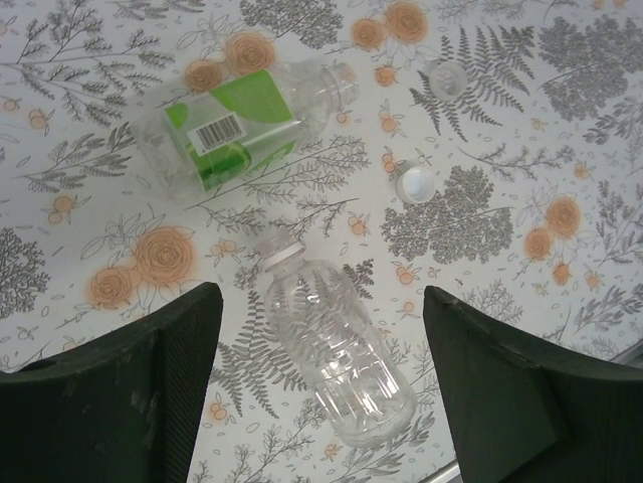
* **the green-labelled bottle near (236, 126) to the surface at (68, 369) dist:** 8 inches
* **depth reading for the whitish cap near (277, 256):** 11 inches
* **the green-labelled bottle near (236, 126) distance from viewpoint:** 10 inches
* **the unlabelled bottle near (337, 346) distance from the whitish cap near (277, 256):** 4 inches
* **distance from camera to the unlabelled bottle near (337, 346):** 13 inches
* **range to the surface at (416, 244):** 13 inches
